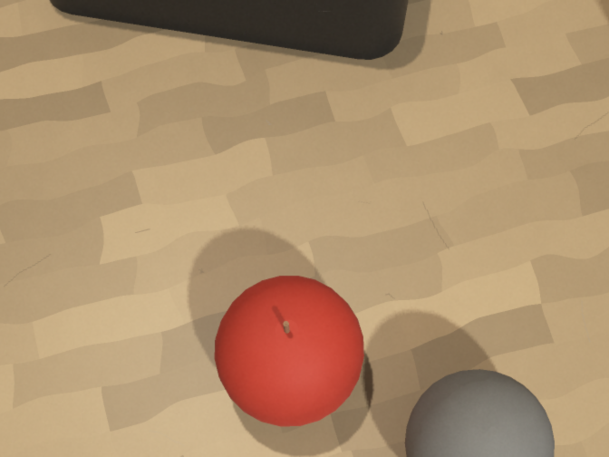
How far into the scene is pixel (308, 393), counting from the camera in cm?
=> 36.6 cm.
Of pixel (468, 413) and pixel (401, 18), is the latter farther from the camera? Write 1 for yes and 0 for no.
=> 1
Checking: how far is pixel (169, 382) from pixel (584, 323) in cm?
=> 21.7 cm.
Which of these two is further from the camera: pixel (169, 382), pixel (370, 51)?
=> Pixel (370, 51).
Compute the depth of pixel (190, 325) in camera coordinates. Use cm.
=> 43.6 cm.
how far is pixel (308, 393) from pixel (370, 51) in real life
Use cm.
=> 22.0 cm.
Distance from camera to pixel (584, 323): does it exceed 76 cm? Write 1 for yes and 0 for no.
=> 0
